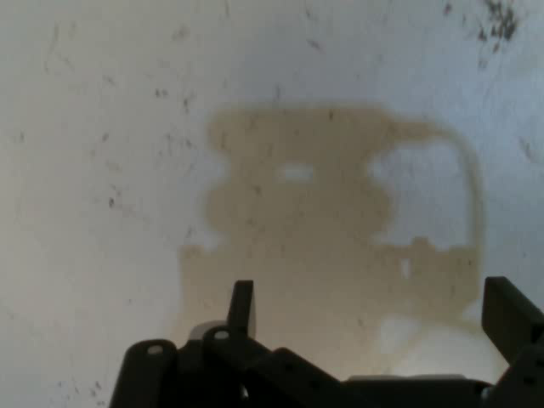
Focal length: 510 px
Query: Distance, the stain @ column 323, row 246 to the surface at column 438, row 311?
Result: 6.4cm
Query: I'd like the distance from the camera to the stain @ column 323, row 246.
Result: 25.7cm
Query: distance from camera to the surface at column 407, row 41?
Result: 23.4cm
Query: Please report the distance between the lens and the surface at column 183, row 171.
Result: 26.3cm
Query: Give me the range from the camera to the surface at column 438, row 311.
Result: 25.3cm
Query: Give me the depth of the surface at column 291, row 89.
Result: 24.7cm
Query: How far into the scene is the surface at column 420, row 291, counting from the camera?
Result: 25.2cm
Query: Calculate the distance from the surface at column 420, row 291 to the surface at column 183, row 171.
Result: 13.3cm
